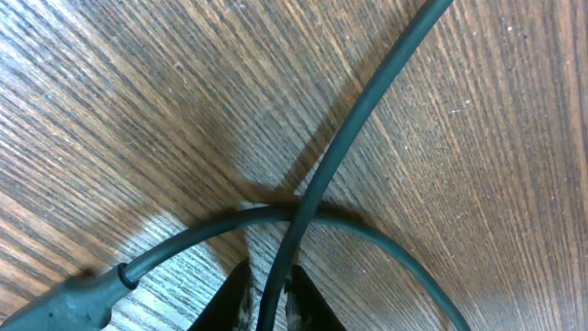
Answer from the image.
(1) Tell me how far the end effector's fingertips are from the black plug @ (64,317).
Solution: Roughly 0.053 meters.
